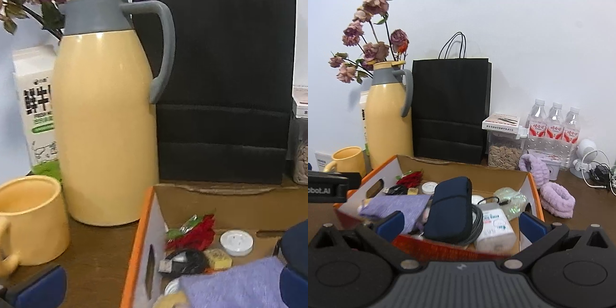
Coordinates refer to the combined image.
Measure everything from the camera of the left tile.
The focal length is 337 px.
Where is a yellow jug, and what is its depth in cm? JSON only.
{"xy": [104, 135], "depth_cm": 39.8}
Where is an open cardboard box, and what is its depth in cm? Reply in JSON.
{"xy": [138, 243], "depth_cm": 29.7}
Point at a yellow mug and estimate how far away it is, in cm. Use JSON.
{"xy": [27, 221], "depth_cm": 34.9}
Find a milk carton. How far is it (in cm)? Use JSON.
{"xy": [39, 104], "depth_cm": 48.5}
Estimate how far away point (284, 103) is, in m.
0.496
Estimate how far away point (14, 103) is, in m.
0.674
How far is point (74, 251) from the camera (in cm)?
40.2
